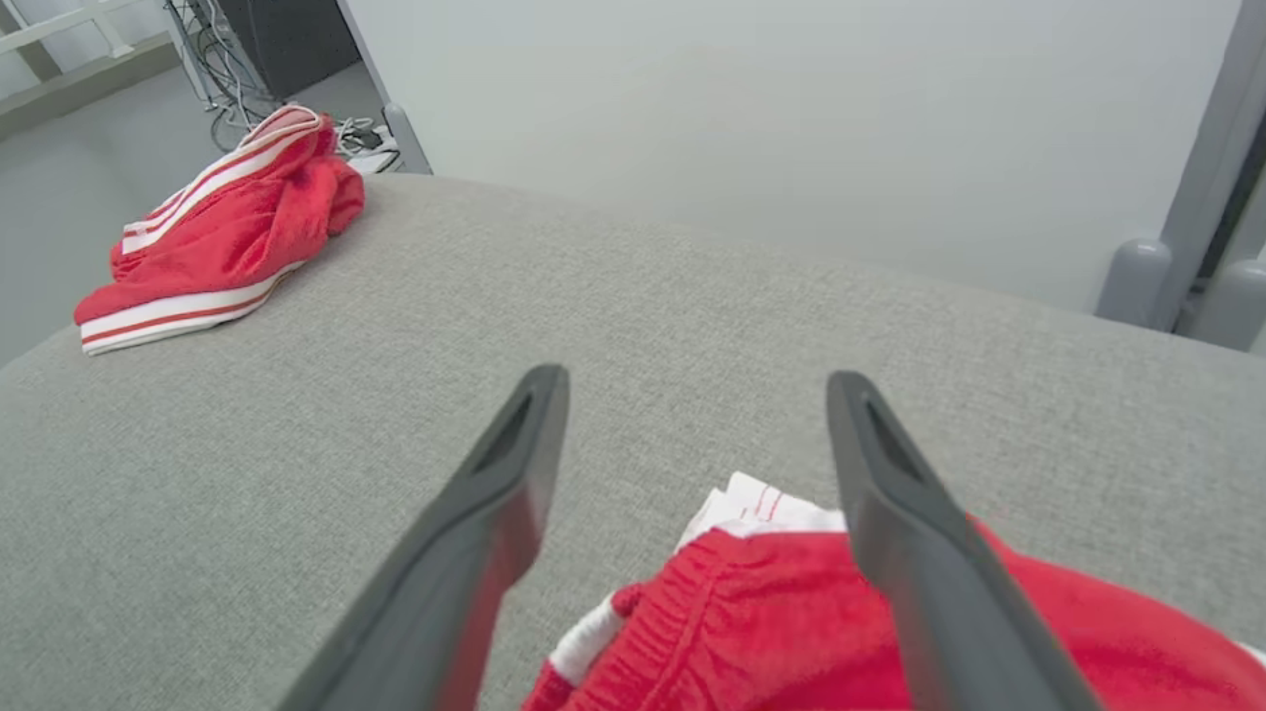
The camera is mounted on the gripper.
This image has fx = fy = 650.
The garment near (201, 259) is how far from the camera?

approx. 349mm

So how long's the garment near (201, 259)?

approx. 182mm

